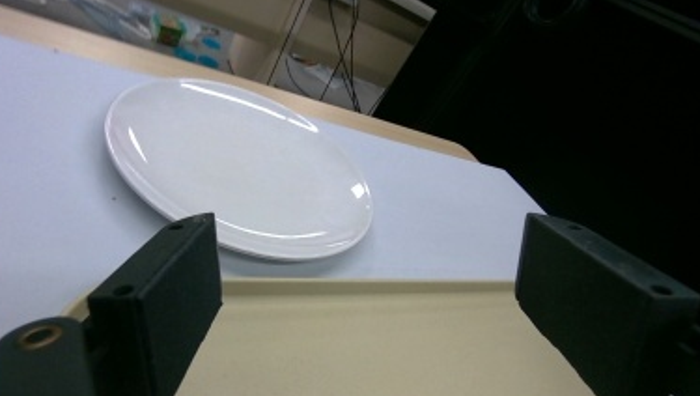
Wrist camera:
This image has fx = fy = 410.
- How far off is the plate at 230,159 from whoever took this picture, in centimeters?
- 32cm
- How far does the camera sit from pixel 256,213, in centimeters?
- 28cm
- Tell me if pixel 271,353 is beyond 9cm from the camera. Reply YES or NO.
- YES
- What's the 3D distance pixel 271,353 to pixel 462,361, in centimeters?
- 14cm
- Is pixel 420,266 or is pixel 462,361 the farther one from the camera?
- pixel 420,266
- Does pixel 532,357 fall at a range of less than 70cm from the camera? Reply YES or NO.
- YES
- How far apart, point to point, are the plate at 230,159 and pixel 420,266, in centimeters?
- 18cm
